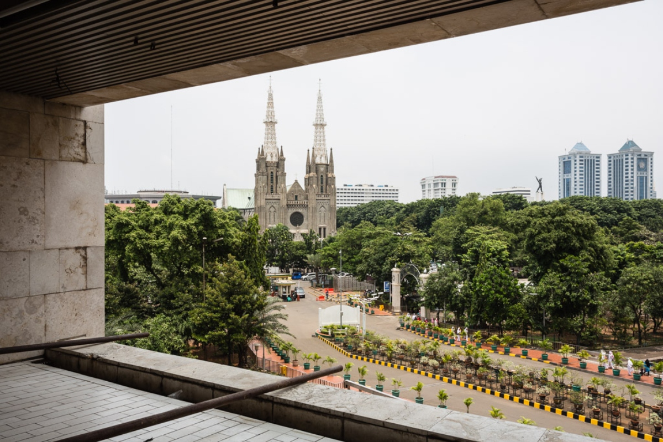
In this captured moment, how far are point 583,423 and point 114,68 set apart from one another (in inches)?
600

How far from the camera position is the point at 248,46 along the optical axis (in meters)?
5.45

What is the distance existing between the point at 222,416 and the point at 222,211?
2107 centimetres

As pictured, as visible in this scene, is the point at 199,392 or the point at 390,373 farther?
the point at 390,373

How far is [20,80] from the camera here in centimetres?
686

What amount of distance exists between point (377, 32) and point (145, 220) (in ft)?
64.3

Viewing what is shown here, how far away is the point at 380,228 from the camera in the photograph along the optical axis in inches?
2106

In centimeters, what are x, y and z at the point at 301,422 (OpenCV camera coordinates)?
(-26, 172, 436)

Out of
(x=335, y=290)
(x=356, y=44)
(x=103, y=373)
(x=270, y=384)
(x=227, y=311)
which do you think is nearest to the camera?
(x=270, y=384)

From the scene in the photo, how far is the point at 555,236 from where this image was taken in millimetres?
28469

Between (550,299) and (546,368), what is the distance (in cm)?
743

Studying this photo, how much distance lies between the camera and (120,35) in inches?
205

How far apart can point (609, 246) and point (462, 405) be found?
67.7 ft

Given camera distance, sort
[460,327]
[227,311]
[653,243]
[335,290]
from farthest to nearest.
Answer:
[335,290] > [653,243] > [460,327] > [227,311]

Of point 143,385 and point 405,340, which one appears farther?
point 405,340

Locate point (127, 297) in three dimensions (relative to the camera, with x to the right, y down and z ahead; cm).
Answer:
(-855, 321, 2145)

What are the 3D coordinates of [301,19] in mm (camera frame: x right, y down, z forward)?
(-273, -1857, 4711)

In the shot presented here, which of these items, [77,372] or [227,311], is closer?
[77,372]

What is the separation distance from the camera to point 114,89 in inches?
279

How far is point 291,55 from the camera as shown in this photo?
5684 millimetres

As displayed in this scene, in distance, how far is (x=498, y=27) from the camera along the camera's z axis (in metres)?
4.75

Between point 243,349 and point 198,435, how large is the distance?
54.4 ft

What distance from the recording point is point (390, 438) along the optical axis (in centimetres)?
385
